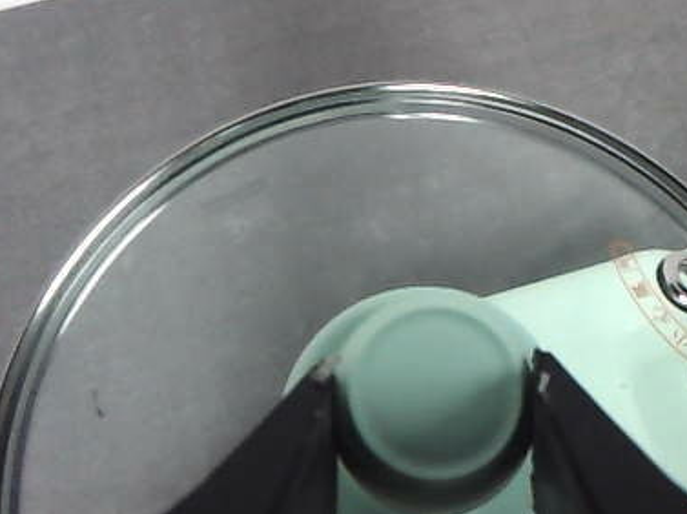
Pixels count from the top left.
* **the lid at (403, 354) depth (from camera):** 115 millimetres
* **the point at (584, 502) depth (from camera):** 84 millimetres
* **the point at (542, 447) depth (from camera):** 99 millimetres
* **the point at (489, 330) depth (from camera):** 117 millimetres
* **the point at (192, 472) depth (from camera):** 310 millimetres
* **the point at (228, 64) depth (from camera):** 539 millimetres
